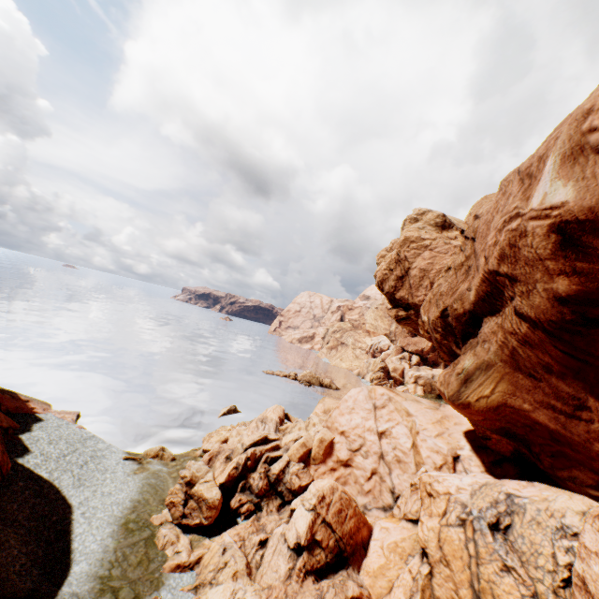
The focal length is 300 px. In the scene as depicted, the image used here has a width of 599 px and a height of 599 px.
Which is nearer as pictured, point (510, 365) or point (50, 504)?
point (510, 365)

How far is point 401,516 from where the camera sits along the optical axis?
54.1 ft

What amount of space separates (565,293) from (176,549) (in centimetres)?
2097

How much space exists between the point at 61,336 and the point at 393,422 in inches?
2359

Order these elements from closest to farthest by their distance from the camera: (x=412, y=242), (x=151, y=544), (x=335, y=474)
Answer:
(x=151, y=544) → (x=335, y=474) → (x=412, y=242)

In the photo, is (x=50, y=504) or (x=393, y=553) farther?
(x=50, y=504)

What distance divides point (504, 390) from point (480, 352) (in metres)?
1.67

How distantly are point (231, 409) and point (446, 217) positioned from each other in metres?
51.9

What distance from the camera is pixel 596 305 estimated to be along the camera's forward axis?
28.5 feet

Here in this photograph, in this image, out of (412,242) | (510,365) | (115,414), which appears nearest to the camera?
(510,365)

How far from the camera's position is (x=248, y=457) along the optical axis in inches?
827

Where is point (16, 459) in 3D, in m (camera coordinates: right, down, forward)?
(-16.87, 9.51, 17.84)

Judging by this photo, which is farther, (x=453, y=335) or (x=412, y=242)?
(x=412, y=242)

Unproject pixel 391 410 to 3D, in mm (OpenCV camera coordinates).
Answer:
(6233, 7499, 20250)

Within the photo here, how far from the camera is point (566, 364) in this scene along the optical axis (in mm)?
9953

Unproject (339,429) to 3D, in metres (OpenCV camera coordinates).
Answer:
(2.85, 9.28, 21.44)

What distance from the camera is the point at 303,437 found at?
2217cm

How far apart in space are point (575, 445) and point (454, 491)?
5.43 m

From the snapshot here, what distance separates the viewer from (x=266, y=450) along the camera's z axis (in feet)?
71.4

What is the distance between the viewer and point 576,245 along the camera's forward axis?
8.68 metres

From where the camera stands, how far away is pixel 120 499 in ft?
60.0

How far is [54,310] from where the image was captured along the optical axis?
75.7 metres

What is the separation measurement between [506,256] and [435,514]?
38.7ft
